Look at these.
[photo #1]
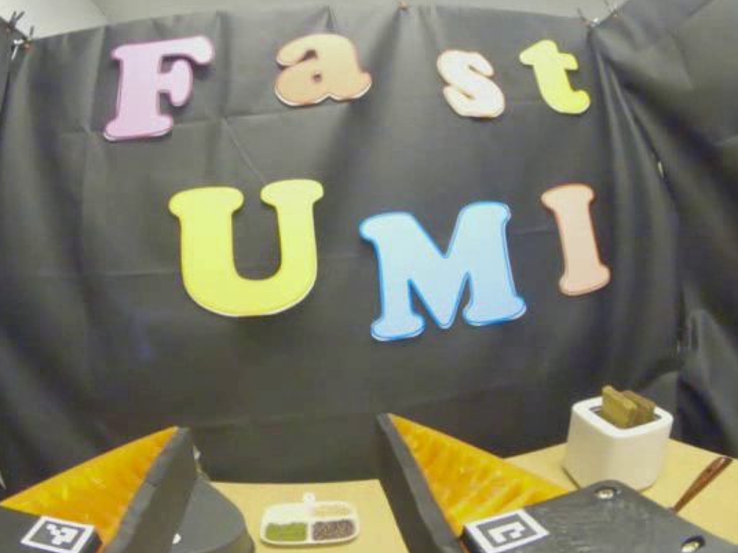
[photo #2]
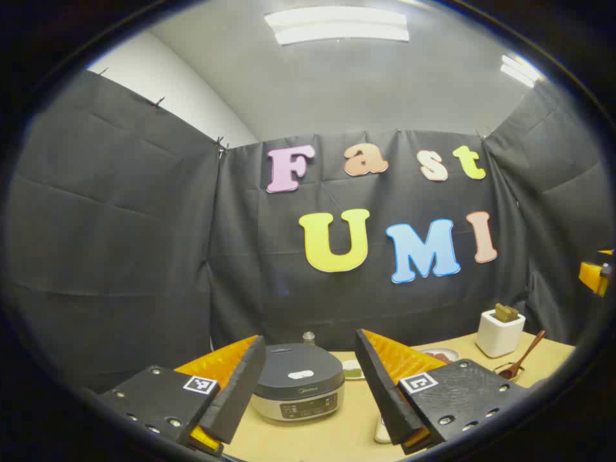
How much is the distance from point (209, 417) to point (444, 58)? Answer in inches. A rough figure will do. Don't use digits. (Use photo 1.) Forty-eight inches
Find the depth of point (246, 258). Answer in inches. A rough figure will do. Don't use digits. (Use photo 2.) Forty inches
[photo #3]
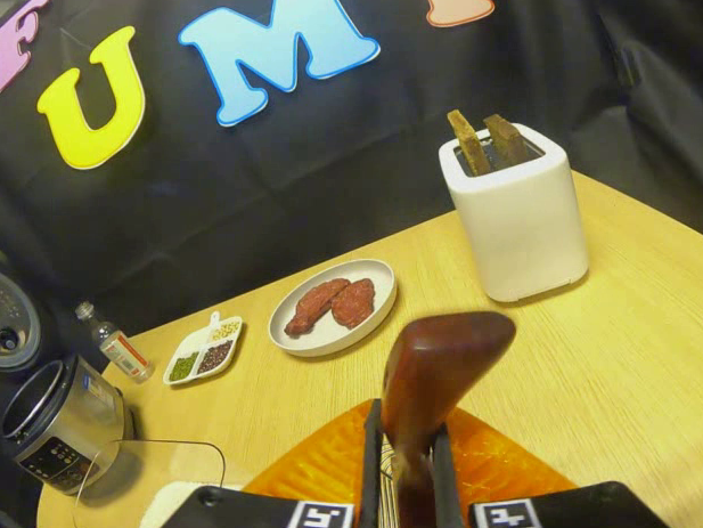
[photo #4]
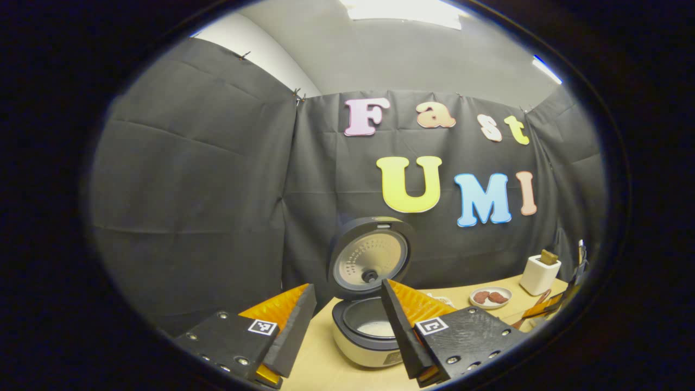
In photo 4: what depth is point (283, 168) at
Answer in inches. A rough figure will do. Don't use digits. Thirty-nine inches
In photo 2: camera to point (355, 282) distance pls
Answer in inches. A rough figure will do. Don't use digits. Thirty-six inches
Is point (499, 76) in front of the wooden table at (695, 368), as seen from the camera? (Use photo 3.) Nope
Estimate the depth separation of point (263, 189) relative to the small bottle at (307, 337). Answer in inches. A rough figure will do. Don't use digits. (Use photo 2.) Twenty-one inches
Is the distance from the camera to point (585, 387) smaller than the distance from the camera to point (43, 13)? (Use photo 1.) Yep
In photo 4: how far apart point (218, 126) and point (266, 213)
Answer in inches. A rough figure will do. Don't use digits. Twenty-two inches
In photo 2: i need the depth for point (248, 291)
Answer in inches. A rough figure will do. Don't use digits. Thirty-eight inches
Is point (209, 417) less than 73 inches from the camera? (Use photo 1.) Yep
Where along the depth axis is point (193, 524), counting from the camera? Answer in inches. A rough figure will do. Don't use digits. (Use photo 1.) Sixteen inches
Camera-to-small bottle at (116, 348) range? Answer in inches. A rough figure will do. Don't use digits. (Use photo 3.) Twenty-two inches
